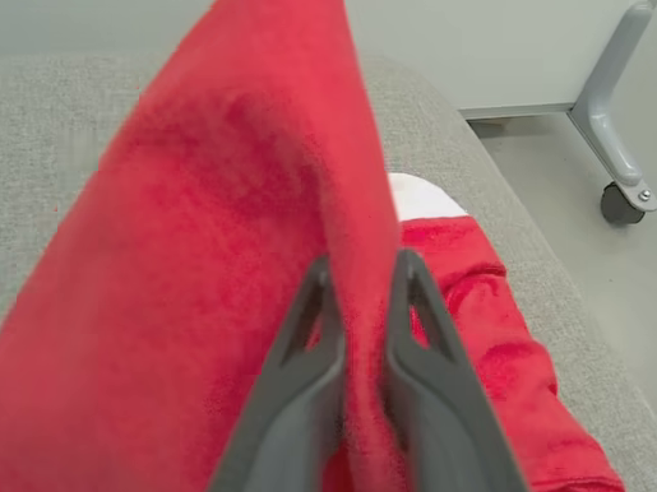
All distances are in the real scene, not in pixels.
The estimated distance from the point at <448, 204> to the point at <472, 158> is 9.1 centimeters.
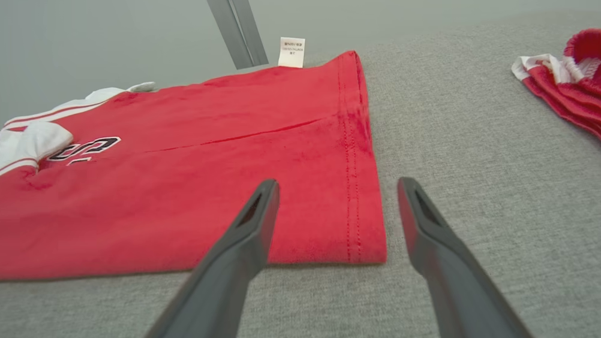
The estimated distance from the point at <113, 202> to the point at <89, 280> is 5.1 centimeters.
